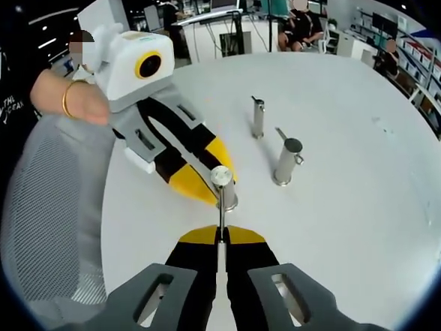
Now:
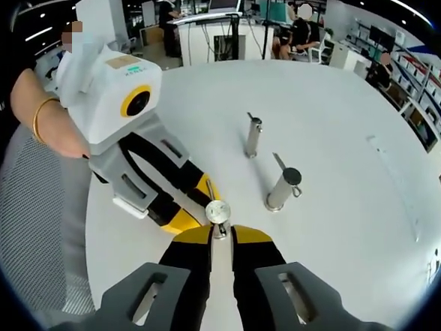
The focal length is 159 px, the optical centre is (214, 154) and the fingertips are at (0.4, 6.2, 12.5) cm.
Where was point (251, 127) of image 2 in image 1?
[255, 109]
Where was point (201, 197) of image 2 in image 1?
[210, 159]
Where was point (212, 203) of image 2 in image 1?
[218, 167]
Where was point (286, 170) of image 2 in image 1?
[287, 140]
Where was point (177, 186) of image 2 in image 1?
[189, 149]
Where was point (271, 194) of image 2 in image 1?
[277, 170]
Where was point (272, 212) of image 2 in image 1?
[280, 186]
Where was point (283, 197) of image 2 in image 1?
[289, 169]
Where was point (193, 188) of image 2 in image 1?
[204, 149]
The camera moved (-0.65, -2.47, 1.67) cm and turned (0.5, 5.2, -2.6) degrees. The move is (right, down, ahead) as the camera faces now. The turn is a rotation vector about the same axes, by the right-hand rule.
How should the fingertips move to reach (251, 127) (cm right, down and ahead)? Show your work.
Match in image 1: (255, 109)
Lens distortion: too large to triangulate
Depth ≈ 18.4 cm
Right of the camera ≈ 4.5 cm
Down from the camera ≈ -3.2 cm
From the fingertips = (right, down, depth) − fingertips = (4.5, -3.2, 18.4) − (0.4, 6.2, 12.5) = (4.1, -9.4, 5.9) cm
Between the fingers? no
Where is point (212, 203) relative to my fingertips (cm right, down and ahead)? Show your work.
Match in image 1: (218, 167)
Lens distortion: small
Without the rotation = (218, 167) rotated by (-0.5, -5.2, 2.6) degrees = (203, 168)
Shift in y = 168 − 203 = -35 px
Pixels from centre = 168 − 154 = 14 px
Depth = (focal length × move down − pixels from centre × move ahead) / shift = (159 × (-2.47) − 14 × 1.67) / (-35) = (-392.73 − 23.38) / (-35) = -416.11 / (-35) = 11.9 cm
Right of the camera = (x − centre x) × depth / focal length = (212 − 214) × 11.9 / 159 = -0.1 cm
Down from the camera = (y − centre y) × depth / focal length = (203 − 154) × 11.9 / 159 = 3.7 cm
From the fingertips = (right, down, depth) − fingertips = (-0.1, 3.7, 11.9) − (0.4, 6.2, 12.5) = (-0.5, -2.5, -0.6) cm
Between the fingers? no
